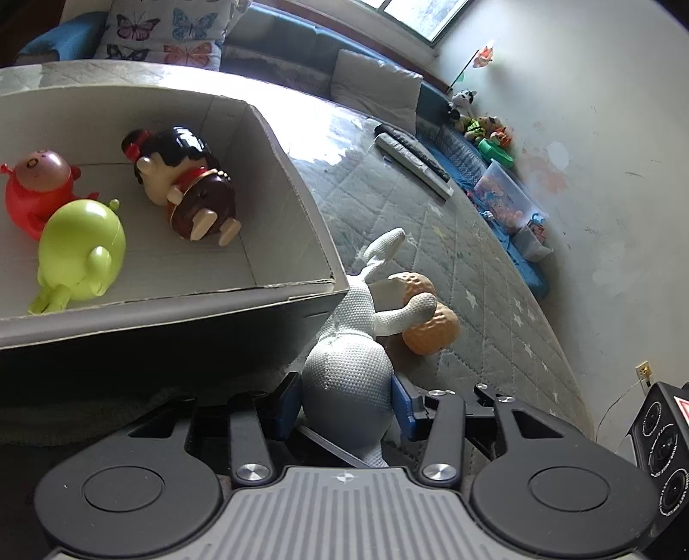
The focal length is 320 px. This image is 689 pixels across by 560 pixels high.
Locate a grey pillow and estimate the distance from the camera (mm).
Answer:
(374, 91), 1564 mm

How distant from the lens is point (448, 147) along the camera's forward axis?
76.34 inches

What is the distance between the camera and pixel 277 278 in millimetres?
174

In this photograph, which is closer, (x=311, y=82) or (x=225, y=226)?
(x=225, y=226)

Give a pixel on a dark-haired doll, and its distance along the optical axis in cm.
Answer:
(189, 180), 15.6 cm

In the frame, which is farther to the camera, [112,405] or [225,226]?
[225,226]

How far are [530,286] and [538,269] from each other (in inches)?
13.31

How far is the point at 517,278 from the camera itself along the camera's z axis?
0.475 metres

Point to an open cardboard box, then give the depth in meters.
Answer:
(298, 183), 0.164 meters

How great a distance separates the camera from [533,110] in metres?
1.591

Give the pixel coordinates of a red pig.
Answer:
[37,189]

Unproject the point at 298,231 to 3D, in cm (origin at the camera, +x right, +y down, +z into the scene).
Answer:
(-2.4, -3.5, 15.6)

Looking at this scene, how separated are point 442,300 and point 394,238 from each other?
0.372 feet

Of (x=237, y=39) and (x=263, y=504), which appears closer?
(x=263, y=504)

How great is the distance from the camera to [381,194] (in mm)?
370

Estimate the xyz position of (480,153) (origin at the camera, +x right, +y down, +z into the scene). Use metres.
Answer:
(0.862, -0.962, 1.777)

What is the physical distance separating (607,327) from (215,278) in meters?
1.960

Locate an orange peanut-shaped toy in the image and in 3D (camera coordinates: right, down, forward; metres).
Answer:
(431, 331), at (0.058, 0.020, 0.216)

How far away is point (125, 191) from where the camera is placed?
0.178 meters

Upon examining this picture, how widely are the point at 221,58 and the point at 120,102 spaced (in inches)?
61.42

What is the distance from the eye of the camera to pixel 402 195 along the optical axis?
1.317 ft

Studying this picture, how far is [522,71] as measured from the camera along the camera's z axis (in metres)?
1.577

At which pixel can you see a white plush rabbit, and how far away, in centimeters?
(349,370), 13.3 centimeters
